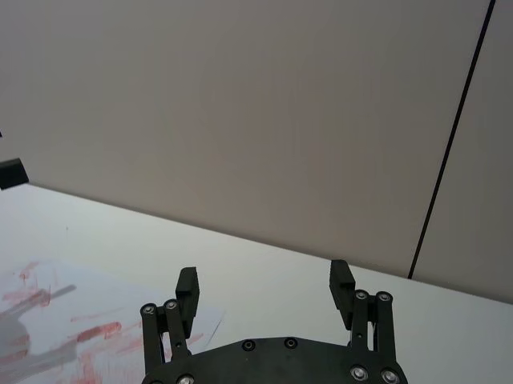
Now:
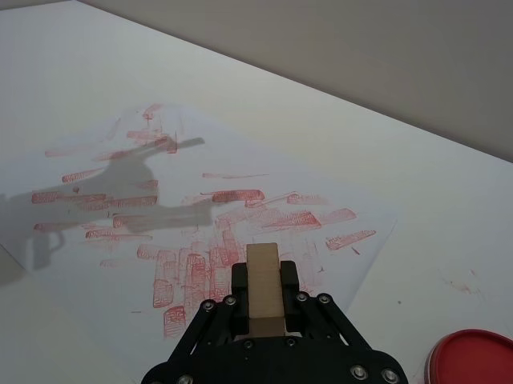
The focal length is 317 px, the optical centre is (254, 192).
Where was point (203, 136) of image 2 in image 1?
[75, 282]
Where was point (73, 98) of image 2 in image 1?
out of view
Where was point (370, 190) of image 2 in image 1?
[203, 301]
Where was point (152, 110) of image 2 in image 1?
[29, 268]
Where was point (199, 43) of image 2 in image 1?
[77, 195]
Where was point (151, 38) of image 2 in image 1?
[33, 196]
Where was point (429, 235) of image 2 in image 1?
[240, 327]
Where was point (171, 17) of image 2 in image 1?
[51, 177]
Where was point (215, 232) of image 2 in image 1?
[77, 367]
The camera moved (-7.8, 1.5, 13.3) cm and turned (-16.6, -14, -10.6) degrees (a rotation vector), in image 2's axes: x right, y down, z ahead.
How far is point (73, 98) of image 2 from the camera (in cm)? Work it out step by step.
Match in image 1: out of view, so can't triangulate
Depth ≈ 36.4 cm
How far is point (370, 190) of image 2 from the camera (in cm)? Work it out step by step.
Match in image 1: (203, 301)
Lens distortion: small
Without the rotation = (203, 301) rotated by (16.6, 14, 10.6) degrees = (272, 201)
Parallax in x = 272 − 370 = -98 px
Pixels from centre = 272 − 254 = 18 px
Depth = (focal length × move right − pixels from centre × move ahead) / parallax = (317 × (-7.8) − 18 × 13.3) / (-98) = (-2472.6 − 239.4) / (-98) = -2712 / (-98) = 27.7 cm
